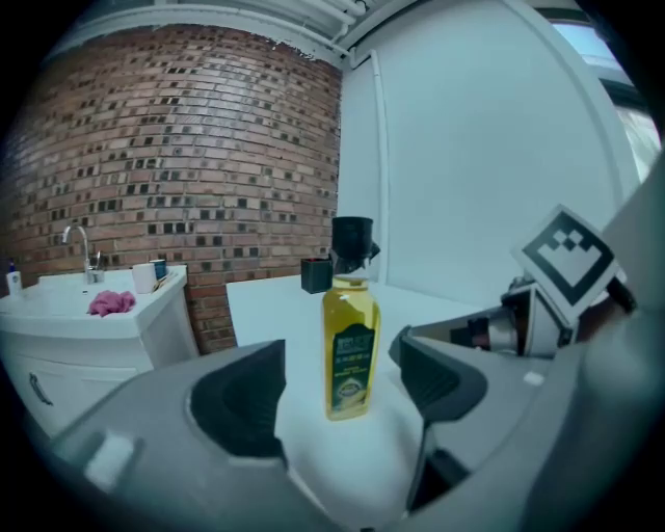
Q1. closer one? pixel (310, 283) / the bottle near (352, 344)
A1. The bottle near (352, 344).

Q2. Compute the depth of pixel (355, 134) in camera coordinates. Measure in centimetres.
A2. 79.5 cm.

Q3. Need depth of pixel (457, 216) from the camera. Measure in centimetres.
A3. 46.7 cm.

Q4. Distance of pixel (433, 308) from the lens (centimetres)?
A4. 42.8 cm.

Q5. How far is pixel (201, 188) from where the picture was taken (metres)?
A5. 0.524 m.

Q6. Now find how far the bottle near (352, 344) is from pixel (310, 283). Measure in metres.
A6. 0.434 m.

